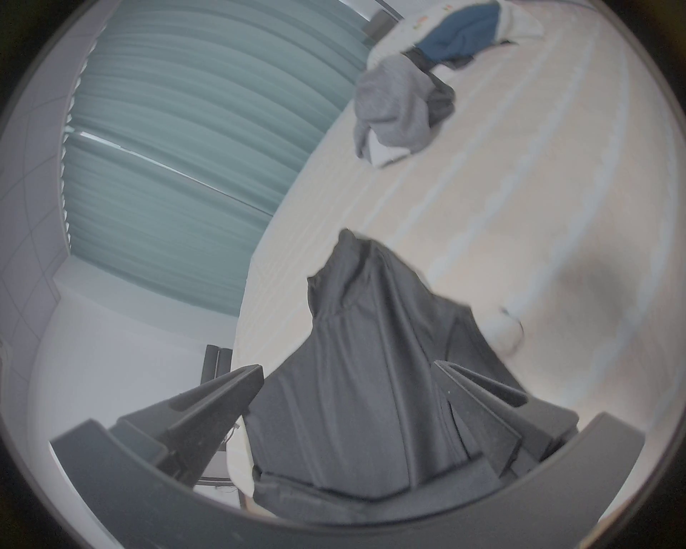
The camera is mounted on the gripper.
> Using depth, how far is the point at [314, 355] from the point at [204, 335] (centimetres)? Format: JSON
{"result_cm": 237.2}
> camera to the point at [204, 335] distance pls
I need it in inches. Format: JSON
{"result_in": 74.0}
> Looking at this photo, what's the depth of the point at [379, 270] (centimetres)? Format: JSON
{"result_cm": 22.2}
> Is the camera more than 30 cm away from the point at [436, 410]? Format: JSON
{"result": false}
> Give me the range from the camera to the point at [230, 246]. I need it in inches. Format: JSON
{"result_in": 63.1}
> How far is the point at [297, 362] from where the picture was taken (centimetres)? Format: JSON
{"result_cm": 32.2}
